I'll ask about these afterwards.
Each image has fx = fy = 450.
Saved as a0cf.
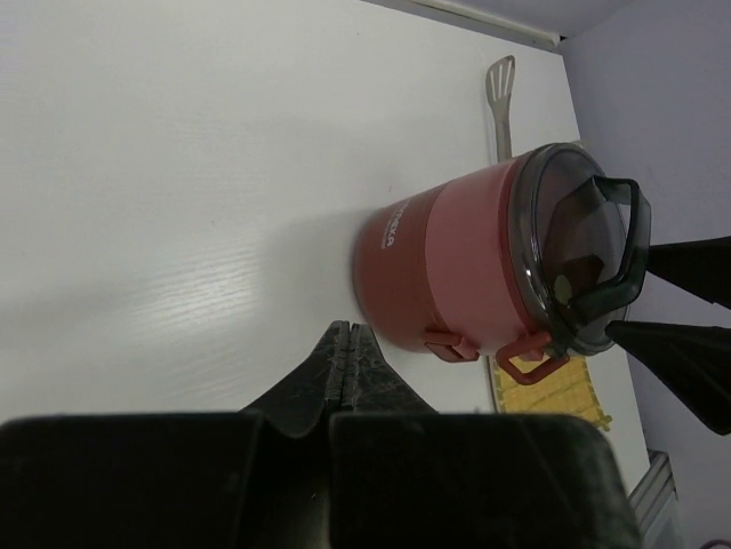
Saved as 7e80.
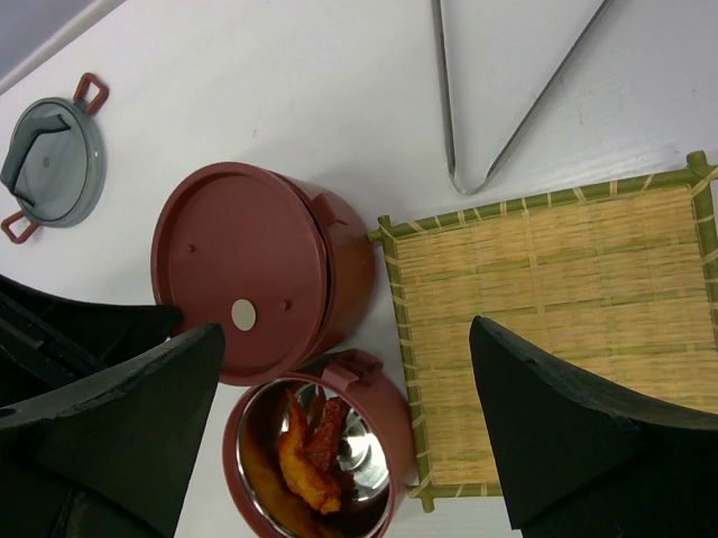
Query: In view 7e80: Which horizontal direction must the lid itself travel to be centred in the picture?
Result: right
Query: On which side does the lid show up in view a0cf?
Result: right
